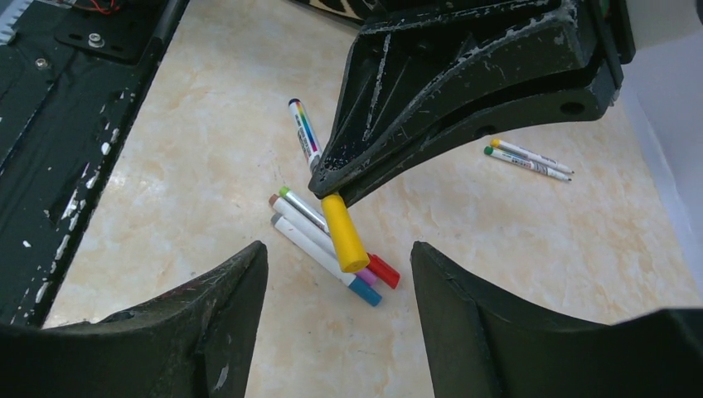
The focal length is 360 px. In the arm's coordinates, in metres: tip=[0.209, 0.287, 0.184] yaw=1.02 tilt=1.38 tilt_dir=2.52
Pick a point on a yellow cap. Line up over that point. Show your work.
Yellow cap: pixel (352, 256)
Where the gripper would land: (342, 250)
Gap right in the image: about 0.003 m
Gap up in the image: about -0.004 m
Image right, in the arm's axes = (cos(yaw), sin(yaw)) = (cos(1.02), sin(1.02)) = (0.523, 0.852)
Image up, in the arm's axes = (-sin(yaw), cos(yaw)) = (-0.852, 0.523)
Move = gap right * image right + gap up * image up = 0.003 * (0.523, 0.852) + (-0.004) * (-0.852, 0.523) = (0.005, 0.000) m
New position = tip + move = (0.209, 0.287) + (0.005, 0.000) = (0.214, 0.287) m
Length of the move = sqrt(0.005^2 + 0.000^2) = 0.005 m
Lined up before the move (within 0.02 m)? 0.005 < 0.02, so yes
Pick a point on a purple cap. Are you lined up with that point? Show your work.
Purple cap: pixel (367, 279)
Where the gripper would land: (342, 250)
Gap right in the image: about 0.079 m
Gap up in the image: about 0.041 m, ignoring height (the point only appears below the landing spot because of the viewpoint)
Image right, in the arm's axes = (cos(yaw), sin(yaw)) = (cos(1.02), sin(1.02)) = (0.523, 0.852)
Image up, in the arm's axes = (-sin(yaw), cos(yaw)) = (-0.852, 0.523)
Move = gap right * image right + gap up * image up = 0.079 * (0.523, 0.852) + 0.041 * (-0.852, 0.523) = (0.006, 0.089) m
New position = tip + move = (0.209, 0.287) + (0.006, 0.089) = (0.215, 0.376) m
Length of the move = sqrt(0.006^2 + 0.089^2) = 0.089 m
Lined up (within 0.02 m)? 0.089 >= 0.02, so no
